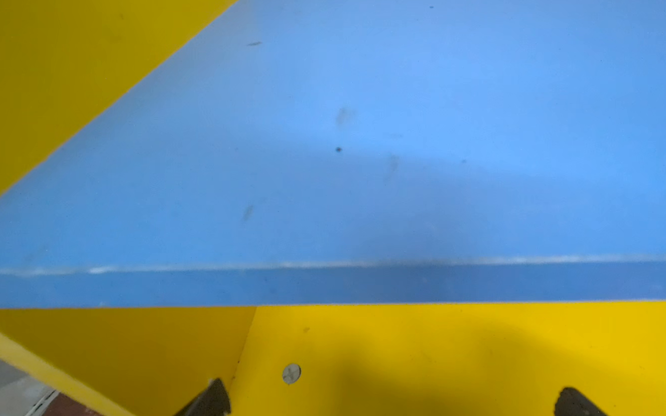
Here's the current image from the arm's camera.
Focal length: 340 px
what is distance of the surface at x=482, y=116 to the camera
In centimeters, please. 8.5
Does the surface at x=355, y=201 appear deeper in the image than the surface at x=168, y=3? No
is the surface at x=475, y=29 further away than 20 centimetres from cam No
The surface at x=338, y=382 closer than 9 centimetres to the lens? No
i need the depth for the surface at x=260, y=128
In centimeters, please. 10.0
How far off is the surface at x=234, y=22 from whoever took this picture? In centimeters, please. 17.5
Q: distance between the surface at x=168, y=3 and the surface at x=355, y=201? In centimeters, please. 13.6
